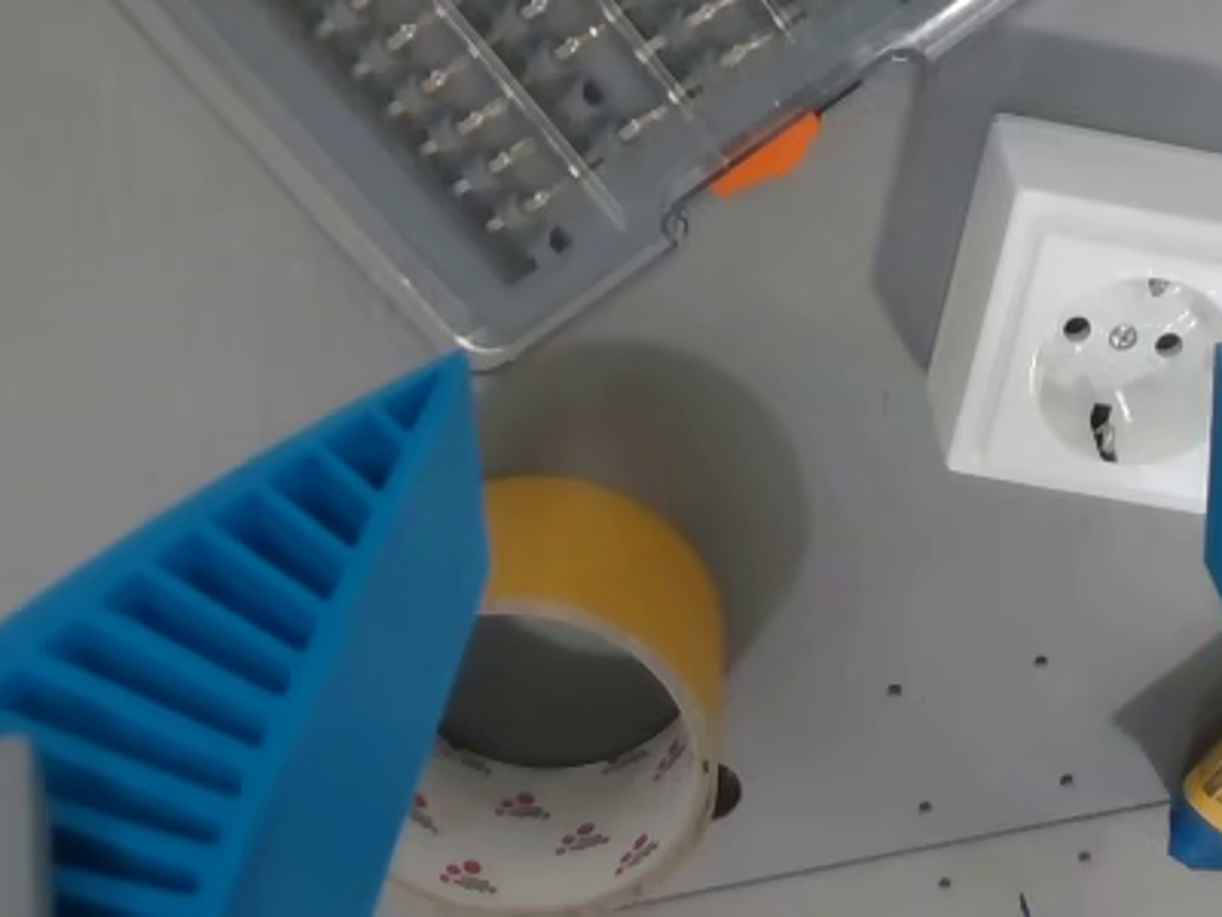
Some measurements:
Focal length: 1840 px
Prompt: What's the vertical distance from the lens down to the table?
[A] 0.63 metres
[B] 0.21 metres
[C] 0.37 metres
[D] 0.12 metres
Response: C

